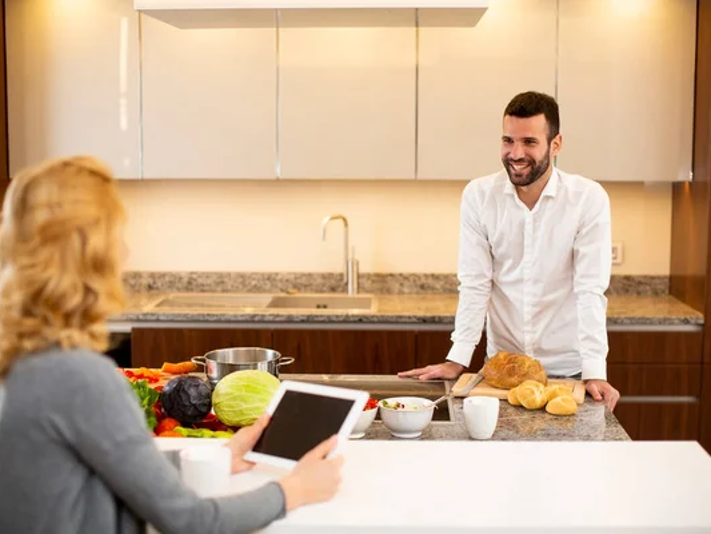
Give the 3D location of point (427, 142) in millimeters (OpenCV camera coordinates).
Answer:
(302, -522, 4068)

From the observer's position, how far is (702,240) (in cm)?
396

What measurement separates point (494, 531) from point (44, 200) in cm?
84

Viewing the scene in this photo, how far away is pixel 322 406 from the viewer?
5.71 ft

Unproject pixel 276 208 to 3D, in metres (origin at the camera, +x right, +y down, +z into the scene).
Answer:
(-0.36, -0.27, 4.50)

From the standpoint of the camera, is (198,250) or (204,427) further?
(198,250)

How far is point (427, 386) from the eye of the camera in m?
2.70

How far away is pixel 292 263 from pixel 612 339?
1503 mm

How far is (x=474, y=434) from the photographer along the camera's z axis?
2.14 m

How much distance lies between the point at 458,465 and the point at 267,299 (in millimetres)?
2665

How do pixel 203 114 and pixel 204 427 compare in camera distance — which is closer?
pixel 204 427

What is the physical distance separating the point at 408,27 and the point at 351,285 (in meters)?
1.15

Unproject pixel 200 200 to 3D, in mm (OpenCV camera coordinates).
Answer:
(-716, -306, 4507)

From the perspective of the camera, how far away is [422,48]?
13.2 ft

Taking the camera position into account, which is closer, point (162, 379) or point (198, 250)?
point (162, 379)

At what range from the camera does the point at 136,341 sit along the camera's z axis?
3.91 m

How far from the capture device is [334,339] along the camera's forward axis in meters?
3.89

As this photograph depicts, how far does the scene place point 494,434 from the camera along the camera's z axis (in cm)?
218

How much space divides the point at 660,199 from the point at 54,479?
362cm

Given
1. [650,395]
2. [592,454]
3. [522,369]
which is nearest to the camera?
[592,454]

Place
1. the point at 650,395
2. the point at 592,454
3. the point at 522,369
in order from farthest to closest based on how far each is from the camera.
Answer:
the point at 650,395
the point at 522,369
the point at 592,454

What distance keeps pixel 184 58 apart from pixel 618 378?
86.7 inches

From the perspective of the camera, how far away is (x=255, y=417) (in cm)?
213
